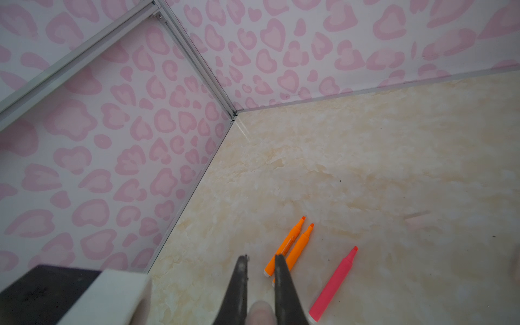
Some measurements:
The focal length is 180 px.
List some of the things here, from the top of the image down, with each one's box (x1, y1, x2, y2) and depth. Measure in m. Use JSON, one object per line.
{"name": "orange marker", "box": [264, 216, 306, 277], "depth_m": 0.338}
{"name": "orange marker", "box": [286, 223, 314, 271], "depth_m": 0.330}
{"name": "pink marker", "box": [309, 246, 358, 322], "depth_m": 0.273}

